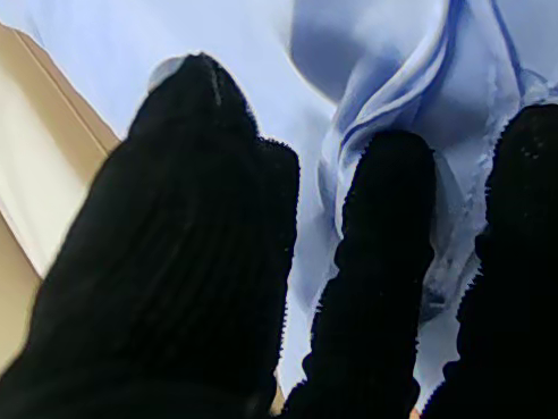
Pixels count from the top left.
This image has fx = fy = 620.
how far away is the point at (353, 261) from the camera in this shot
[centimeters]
12.5
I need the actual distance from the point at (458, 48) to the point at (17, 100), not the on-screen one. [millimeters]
414
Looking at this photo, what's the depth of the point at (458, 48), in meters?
0.119
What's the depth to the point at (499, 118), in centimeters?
12.3
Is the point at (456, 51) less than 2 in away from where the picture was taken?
No.
